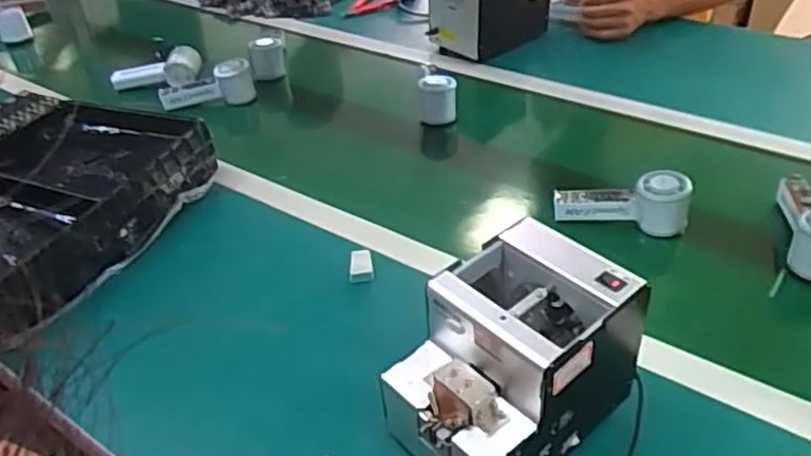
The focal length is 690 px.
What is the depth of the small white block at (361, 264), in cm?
78.6
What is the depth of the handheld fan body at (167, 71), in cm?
119.1
